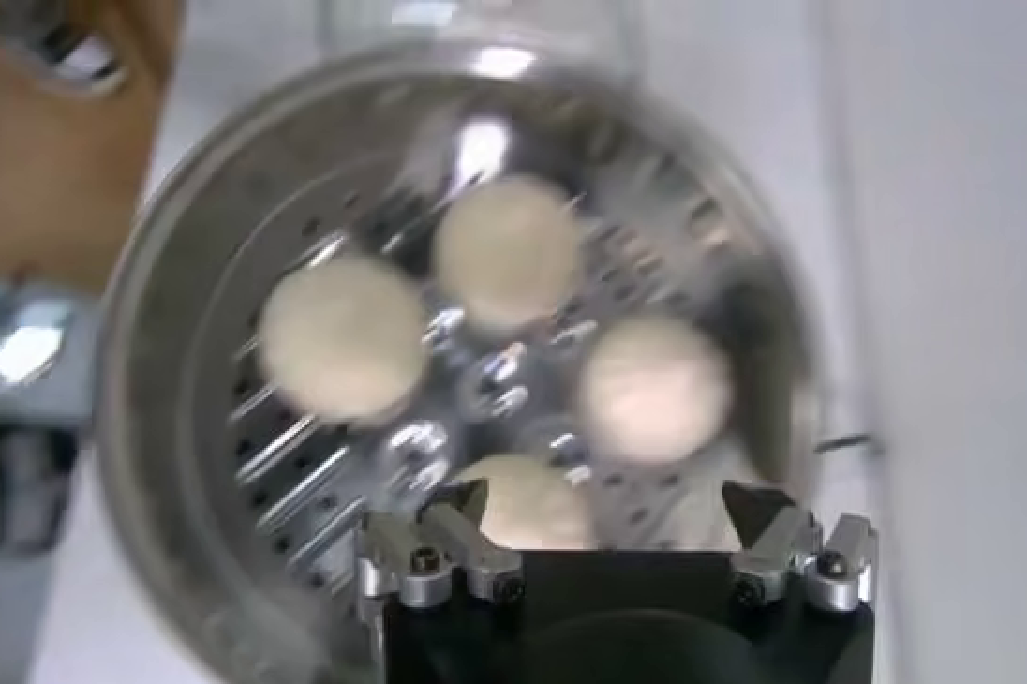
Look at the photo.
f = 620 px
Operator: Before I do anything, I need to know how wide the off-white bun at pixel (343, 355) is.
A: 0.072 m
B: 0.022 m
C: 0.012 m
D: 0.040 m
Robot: A
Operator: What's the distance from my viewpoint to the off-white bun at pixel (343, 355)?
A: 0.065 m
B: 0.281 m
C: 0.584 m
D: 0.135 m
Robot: B
